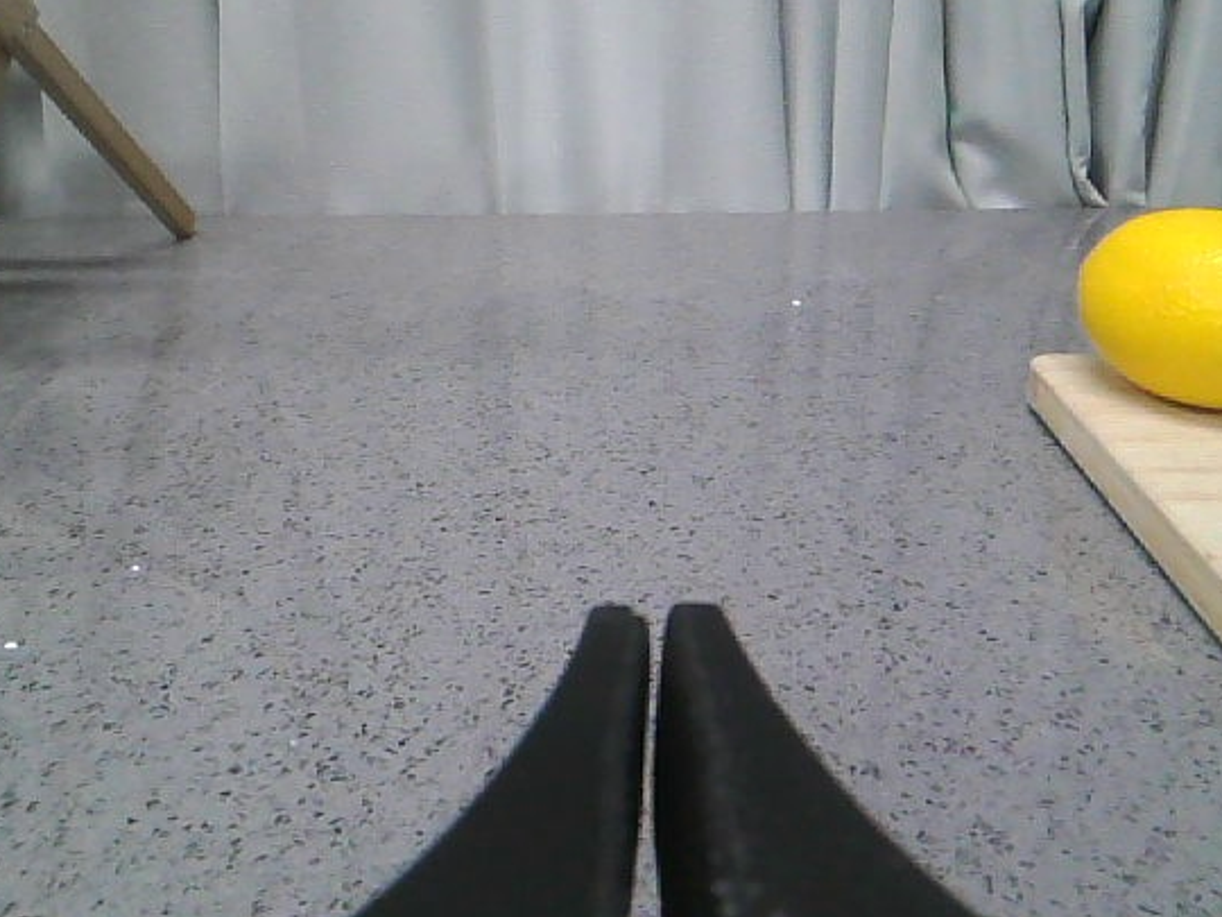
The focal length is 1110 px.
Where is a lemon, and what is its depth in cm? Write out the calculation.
Pixel: (1211, 304)
Endpoints: (1211, 209), (1211, 406)
Size in pixels = 406 − 209 = 197 px
Real size ≈ 6.5 cm
Depth = focal length × real size / size in pixels = 1110 × 6.5 / 197 = 36.6 cm
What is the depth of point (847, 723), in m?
0.258
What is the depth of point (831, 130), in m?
0.730
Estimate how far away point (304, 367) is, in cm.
48.0
